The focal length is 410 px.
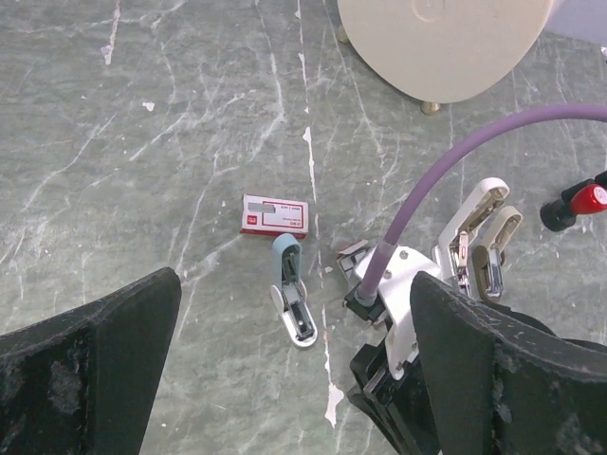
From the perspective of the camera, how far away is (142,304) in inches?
4.60

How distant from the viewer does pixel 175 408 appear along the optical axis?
34.6 centimetres

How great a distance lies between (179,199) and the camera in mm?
415

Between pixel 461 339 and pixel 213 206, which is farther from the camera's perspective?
pixel 213 206

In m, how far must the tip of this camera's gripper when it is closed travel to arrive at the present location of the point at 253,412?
0.262

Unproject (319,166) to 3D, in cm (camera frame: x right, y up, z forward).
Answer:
(1.8, 7.1, 47.7)

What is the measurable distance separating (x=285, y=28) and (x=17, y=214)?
1.259ft

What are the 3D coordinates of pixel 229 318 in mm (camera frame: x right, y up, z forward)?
(-70, -86, 386)

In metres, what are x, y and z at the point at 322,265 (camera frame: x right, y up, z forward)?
(0.021, -0.041, 0.433)

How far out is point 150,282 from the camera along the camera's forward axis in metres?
0.125

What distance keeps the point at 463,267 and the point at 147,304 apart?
0.402 m

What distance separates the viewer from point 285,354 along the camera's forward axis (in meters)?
0.389

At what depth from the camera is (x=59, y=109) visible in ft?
1.349

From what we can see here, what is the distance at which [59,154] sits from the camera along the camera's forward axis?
0.396 metres

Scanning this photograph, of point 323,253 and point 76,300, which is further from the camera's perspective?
point 323,253

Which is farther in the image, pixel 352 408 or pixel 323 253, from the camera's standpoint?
pixel 323 253

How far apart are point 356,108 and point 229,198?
8.35 inches

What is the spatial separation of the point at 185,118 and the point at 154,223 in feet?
0.419

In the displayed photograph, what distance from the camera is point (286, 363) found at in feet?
1.268

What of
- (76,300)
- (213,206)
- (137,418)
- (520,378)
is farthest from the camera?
(213,206)

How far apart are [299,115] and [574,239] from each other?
0.415 meters

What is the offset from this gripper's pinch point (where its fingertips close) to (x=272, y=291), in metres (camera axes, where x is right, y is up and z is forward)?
(-0.026, -0.044, 0.248)

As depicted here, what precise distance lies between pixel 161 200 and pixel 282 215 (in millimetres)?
121

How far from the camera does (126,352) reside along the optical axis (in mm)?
108

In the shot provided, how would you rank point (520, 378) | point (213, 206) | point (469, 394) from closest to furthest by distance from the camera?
1. point (520, 378)
2. point (469, 394)
3. point (213, 206)

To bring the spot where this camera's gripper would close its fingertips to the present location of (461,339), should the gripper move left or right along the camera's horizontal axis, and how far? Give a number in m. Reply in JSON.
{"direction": "right", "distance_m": 0.042}

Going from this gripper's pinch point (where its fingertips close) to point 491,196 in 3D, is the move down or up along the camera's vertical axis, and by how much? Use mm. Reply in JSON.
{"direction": "up", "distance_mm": 49}
